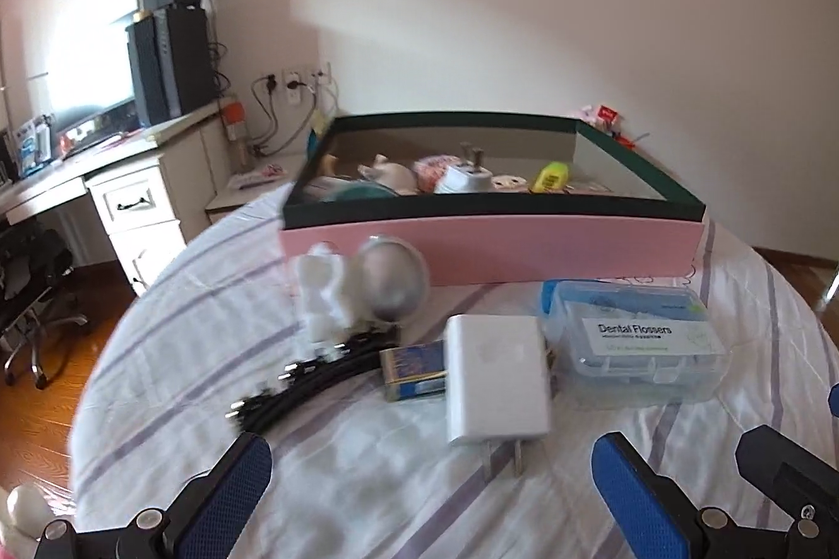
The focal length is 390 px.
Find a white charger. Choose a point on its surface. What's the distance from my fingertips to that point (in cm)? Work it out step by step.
Where the fingertips would meet: at (427, 424), depth ≈ 13.1 cm
White charger: at (495, 356), depth ≈ 14.8 cm
Forward = object depth − fingertip depth = 14.8 − 13.1 = 1.7 cm
Right of the fingertips ≈ 2.6 cm
Down from the fingertips ≈ -2.2 cm
Straight-line distance = √(forward² + right² + down²) = √(1.7² + 2.6² + (-2.2)²) = 3.8 cm
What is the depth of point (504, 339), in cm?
15.1
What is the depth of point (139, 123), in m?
0.894
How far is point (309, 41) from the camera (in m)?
1.023
